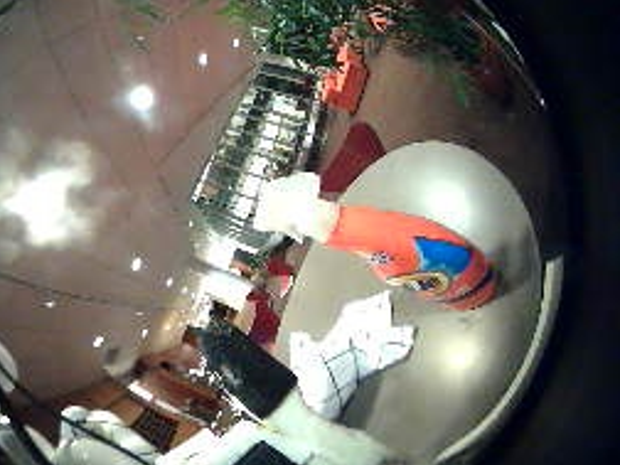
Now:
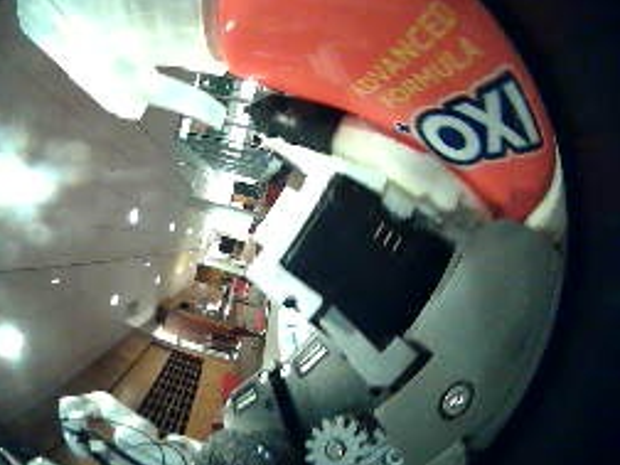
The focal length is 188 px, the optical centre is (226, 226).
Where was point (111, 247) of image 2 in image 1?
[108, 288]
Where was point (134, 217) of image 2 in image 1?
[135, 266]
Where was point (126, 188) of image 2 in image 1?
[133, 234]
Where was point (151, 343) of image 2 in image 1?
[124, 395]
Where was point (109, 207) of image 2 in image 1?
[113, 249]
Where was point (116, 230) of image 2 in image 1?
[115, 272]
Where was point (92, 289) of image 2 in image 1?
[79, 324]
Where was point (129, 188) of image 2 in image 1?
[136, 235]
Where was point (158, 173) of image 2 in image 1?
[166, 229]
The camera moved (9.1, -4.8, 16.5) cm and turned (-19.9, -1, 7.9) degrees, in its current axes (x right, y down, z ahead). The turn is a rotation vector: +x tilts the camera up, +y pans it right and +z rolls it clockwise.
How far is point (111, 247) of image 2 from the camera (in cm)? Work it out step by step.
Same point in image 1: (108, 288)
Lens distortion: too large to triangulate
Estimated depth ≈ 291.3 cm
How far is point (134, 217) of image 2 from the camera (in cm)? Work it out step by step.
Same point in image 1: (135, 266)
Lens distortion: too large to triangulate
Estimated depth ≈ 336.4 cm
